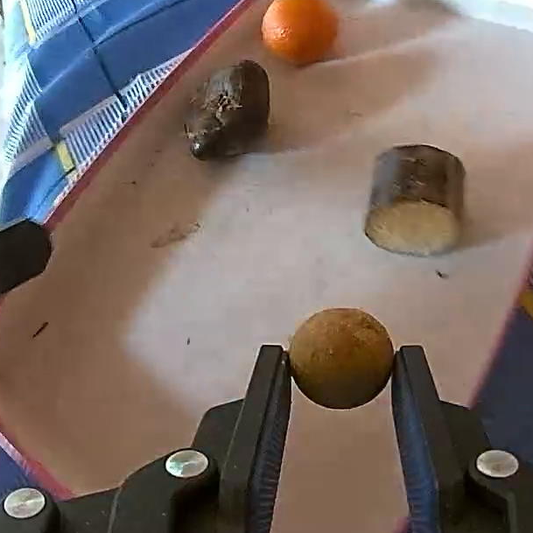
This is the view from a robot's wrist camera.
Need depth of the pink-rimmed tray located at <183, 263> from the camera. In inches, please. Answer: 9in
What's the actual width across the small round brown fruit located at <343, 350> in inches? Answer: 1in
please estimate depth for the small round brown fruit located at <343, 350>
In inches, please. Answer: 4in
